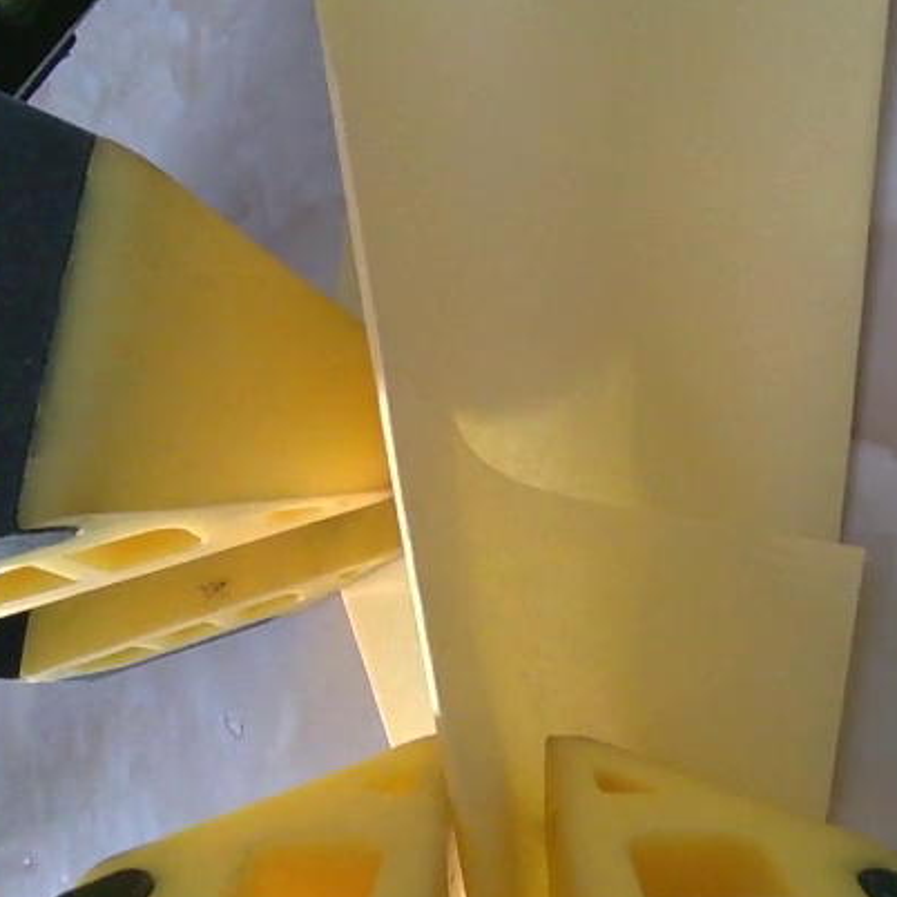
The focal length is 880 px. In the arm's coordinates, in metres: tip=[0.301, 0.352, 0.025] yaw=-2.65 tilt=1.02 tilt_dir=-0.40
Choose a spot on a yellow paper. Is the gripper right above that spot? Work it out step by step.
Yellow paper: pixel (639, 239)
Where the gripper would land: (594, 772)
Error right in the picture ≈ 0.011 m
Error up in the picture ≈ 0.063 m
Picture right, in the arm's axes = (cos(yaw), sin(yaw)) = (cos(-2.65), sin(-2.65)) = (-0.882, -0.472)
Picture up, in the arm's axes = (-sin(yaw), cos(yaw)) = (0.472, -0.882)
Move = error right × picture right + error up × picture up = 0.011 × (-0.882, -0.472) + 0.063 × (0.472, -0.882) = (0.020, -0.061) m
New position = tip + move = (0.301, 0.352) + (0.020, -0.061) = (0.321, 0.291) m
Distance to move = √(0.020² + (-0.061)²) = 0.064 m
Lined up (within 0.02 m)? 0.064 ≥ 0.02, so no
